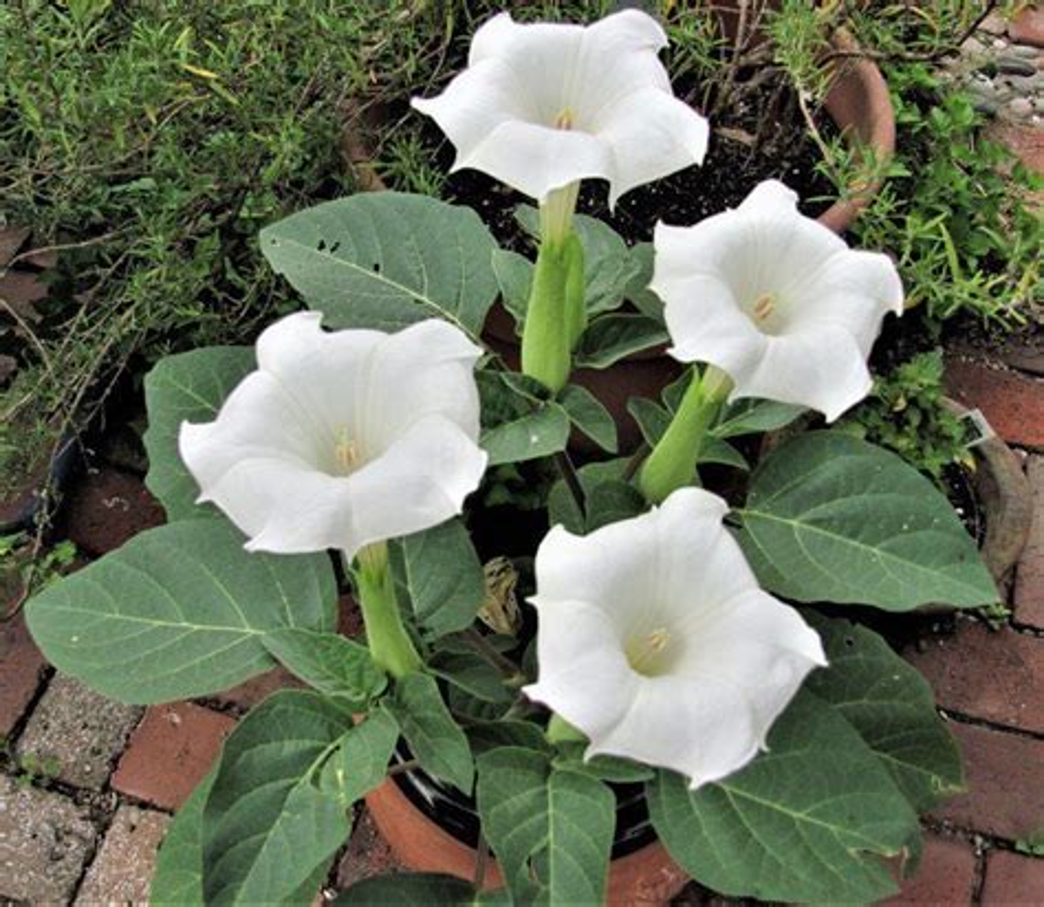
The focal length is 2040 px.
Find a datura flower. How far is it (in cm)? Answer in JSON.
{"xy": [342, 436], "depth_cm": 100.3}
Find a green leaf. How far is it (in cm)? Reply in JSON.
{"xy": [179, 613], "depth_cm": 115.3}
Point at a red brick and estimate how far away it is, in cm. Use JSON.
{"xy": [170, 753], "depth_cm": 155.0}
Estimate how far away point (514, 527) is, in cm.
158.2
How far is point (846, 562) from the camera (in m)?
1.137
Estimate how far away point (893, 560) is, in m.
1.131
